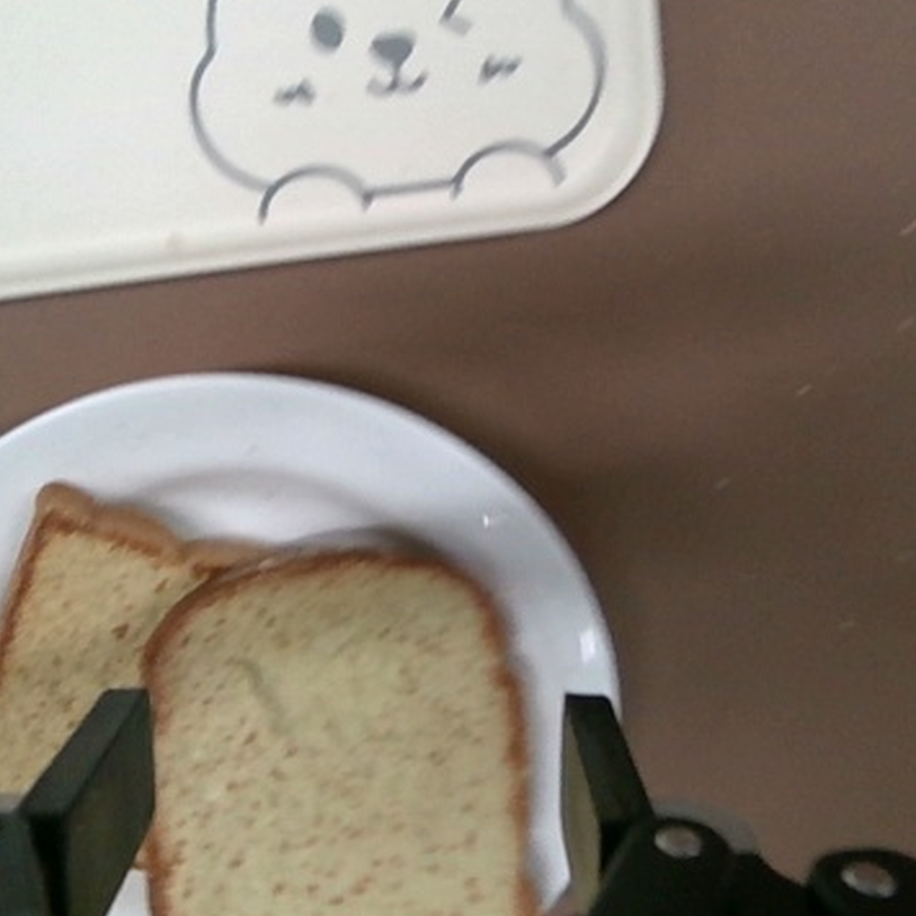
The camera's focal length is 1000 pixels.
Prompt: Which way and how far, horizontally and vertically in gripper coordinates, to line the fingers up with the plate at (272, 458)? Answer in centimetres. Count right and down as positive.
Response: -3.3, -2.3

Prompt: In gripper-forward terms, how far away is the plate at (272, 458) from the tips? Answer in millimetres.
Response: 124

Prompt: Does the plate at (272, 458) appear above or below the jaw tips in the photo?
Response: above

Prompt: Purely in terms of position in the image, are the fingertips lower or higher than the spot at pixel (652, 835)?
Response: higher

